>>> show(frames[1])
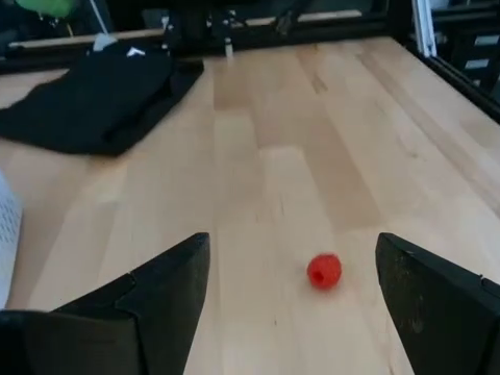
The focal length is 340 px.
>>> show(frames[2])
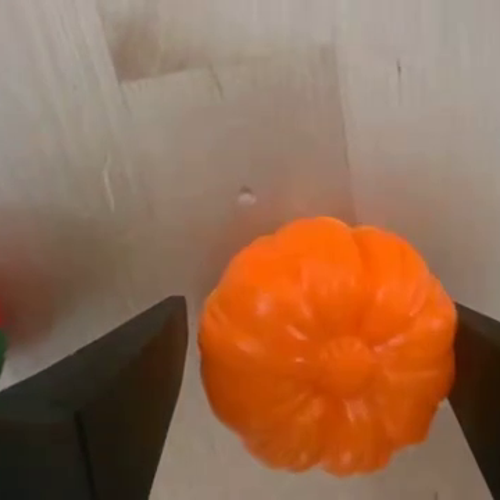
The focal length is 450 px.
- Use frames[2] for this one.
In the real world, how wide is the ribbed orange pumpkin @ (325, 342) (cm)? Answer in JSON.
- {"answer_cm": 5}
